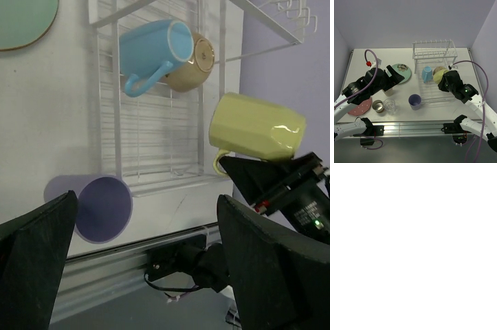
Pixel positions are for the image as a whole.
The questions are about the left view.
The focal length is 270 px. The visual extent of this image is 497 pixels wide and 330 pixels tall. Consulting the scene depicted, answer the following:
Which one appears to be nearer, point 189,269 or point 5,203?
point 5,203

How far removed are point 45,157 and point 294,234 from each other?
386mm

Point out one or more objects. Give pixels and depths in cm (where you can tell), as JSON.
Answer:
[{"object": "lavender cup", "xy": [102, 209], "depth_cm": 38.8}, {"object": "blue cup", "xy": [148, 44], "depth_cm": 37.5}, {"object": "tan cup", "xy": [196, 57]}]

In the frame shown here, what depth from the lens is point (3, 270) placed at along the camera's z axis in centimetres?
7.8

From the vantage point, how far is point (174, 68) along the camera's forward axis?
15.71 inches

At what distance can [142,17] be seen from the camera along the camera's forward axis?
1.699 ft

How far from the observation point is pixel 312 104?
0.706 m

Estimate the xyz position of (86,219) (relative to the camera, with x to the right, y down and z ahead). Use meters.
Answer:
(-0.113, 0.079, 0.382)

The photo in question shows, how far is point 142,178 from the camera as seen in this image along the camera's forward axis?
54.3cm

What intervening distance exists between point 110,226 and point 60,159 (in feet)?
0.466

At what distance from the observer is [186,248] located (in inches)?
24.00

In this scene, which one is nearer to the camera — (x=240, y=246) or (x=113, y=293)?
(x=240, y=246)

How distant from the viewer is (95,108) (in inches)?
18.13

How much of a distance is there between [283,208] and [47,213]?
0.312 meters

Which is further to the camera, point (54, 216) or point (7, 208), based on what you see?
point (7, 208)

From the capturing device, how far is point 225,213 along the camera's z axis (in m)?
0.131

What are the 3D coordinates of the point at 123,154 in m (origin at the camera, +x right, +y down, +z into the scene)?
(-0.078, -0.020, 0.506)

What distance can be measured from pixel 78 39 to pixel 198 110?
1.075ft
